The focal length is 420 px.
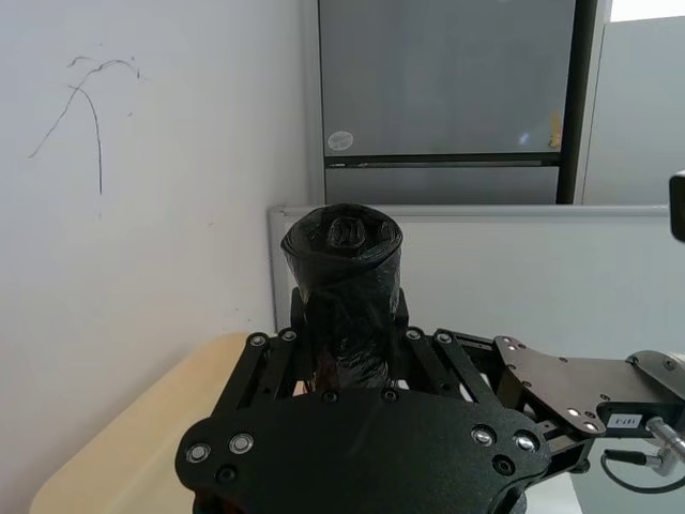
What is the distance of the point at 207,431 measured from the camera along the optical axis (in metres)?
0.110

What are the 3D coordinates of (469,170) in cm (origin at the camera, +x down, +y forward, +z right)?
(-20.3, 107.5, 32.0)

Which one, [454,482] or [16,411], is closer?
[454,482]

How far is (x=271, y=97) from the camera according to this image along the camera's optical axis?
727 millimetres

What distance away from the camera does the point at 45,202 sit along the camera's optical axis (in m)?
0.347

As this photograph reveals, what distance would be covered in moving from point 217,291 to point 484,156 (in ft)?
2.493

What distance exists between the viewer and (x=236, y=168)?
24.92 inches

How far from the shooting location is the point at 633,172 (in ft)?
3.163

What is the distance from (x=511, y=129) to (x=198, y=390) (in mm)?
911

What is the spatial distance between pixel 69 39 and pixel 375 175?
822 millimetres

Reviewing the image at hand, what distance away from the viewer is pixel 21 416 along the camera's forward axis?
1.118 feet

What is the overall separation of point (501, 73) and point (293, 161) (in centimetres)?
55.6

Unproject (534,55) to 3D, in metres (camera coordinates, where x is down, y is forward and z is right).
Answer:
(-0.458, 0.981, 0.447)

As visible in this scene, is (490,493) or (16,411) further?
(16,411)

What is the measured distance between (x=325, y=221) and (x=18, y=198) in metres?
0.301

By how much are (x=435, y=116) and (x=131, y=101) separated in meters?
0.787

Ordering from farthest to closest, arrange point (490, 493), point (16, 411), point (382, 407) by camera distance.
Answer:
point (16, 411), point (382, 407), point (490, 493)

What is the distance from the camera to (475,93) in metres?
1.022

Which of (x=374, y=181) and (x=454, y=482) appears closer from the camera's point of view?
(x=454, y=482)

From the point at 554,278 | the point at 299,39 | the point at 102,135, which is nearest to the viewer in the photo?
the point at 102,135

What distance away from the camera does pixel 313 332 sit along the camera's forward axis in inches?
6.23

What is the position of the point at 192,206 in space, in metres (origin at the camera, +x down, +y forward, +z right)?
(-0.057, 0.539, -0.195)

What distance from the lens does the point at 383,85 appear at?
1.049 m
